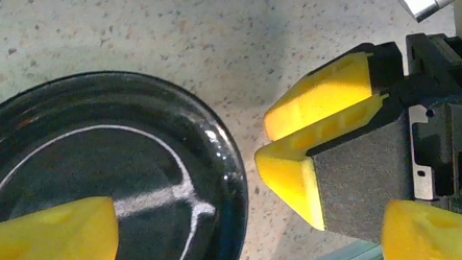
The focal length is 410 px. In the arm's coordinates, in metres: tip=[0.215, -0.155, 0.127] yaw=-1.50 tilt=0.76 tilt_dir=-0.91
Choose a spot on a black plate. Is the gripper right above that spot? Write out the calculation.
Black plate: at (125, 137)
Going straight down, the gripper lands at: (97, 133)
Gap right in the picture ≈ 0.014 m
Gap up in the picture ≈ -0.004 m
Picture right, in the arm's axes = (cos(yaw), sin(yaw)) = (cos(-1.50), sin(-1.50)) = (0.071, -0.997)
Picture up, in the arm's axes = (-sin(yaw), cos(yaw)) = (0.997, 0.071)
Move = gap right * picture right + gap up * picture up = 0.014 * (0.071, -0.997) + (-0.004) * (0.997, 0.071) = (-0.003, -0.014) m
Target = tip + move = (0.215, -0.155) + (-0.003, -0.014) = (0.212, -0.169) m
Length of the move = sqrt((-0.003)^2 + (-0.014)^2) = 0.014 m
Lined up (within 0.02 m)? 0.014 < 0.02, so yes
